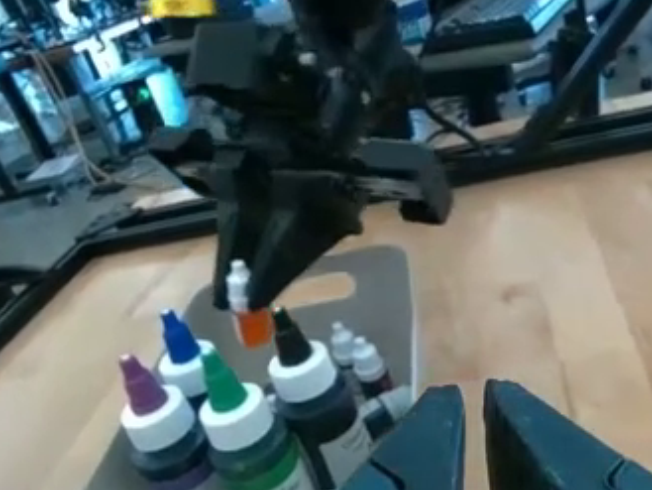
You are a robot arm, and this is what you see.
Question: Tell me the sideways offset of the small bottle at [254, 328] relative to the end effector. Report lengths in cm. A rough figure will do. Positive means right.
Answer: -9

Question: If the end effector travels 9.6cm straight along where it's pointed, does it stop short of the small bottle at [254, 328]?
Answer: Yes

